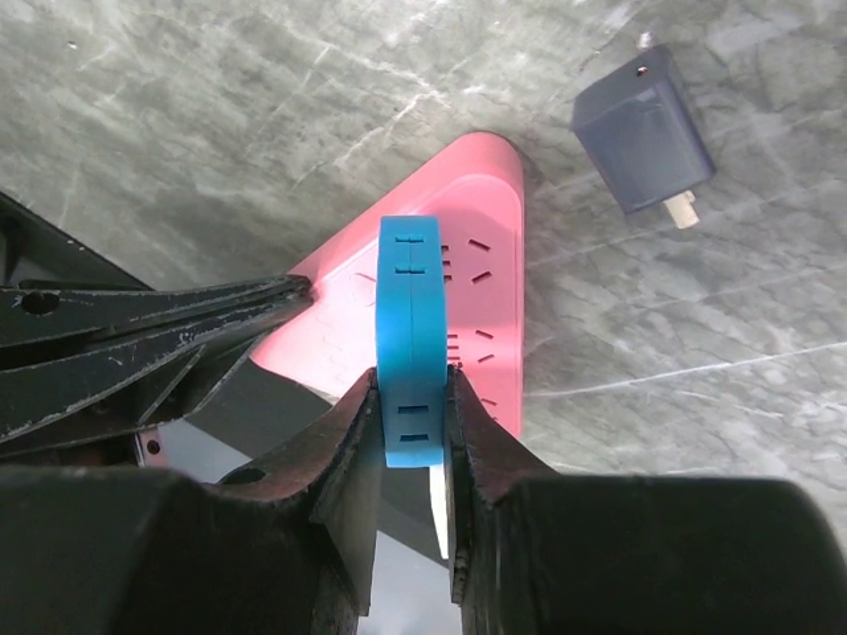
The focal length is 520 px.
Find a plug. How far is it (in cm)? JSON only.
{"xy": [633, 126], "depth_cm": 13.8}
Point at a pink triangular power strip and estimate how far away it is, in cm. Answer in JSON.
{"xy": [469, 185], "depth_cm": 15.9}
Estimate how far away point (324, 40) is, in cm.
17.3
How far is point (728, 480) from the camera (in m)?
0.034
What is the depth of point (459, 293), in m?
0.182
